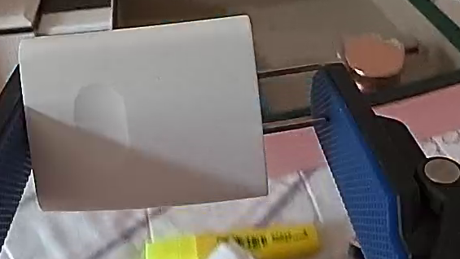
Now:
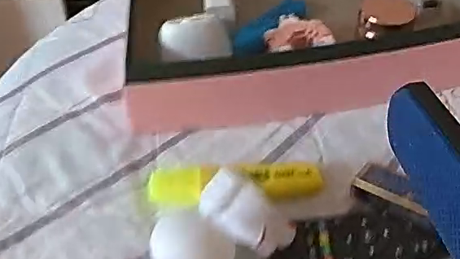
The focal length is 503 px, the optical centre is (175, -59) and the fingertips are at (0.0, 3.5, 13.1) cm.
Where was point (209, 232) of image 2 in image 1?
out of view
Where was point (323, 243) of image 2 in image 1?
out of view
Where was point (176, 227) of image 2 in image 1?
out of view
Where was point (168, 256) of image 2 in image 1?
out of view
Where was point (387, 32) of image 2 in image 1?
[376, 85]
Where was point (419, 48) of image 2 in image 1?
[411, 99]
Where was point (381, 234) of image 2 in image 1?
out of view
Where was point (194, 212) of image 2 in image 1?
out of view
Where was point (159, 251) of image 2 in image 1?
out of view
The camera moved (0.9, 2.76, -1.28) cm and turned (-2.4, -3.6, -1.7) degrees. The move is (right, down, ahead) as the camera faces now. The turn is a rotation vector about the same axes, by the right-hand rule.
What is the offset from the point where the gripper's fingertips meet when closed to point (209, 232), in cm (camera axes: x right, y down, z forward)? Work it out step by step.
Match in image 1: out of view, so can't triangulate
Depth ≈ 21.3 cm
Right of the camera ≈ 1.6 cm
Down from the camera ≈ 14.0 cm
From the fingertips = (right, down, depth) - fingertips = (1.6, 14.0, 21.3) - (0.0, 3.5, 13.1) = (1.6, 10.5, 8.2) cm
Would closing now pinch that exact spot? no
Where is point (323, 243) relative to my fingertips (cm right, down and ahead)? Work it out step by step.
Match in image 1: out of view, so can't triangulate
Depth ≈ 22.2 cm
Right of the camera ≈ 7.8 cm
Down from the camera ≈ 15.8 cm
From the fingertips = (right, down, depth) - fingertips = (7.8, 15.8, 22.2) - (0.0, 3.5, 13.1) = (7.8, 12.3, 9.1) cm
Would closing now pinch that exact spot? no
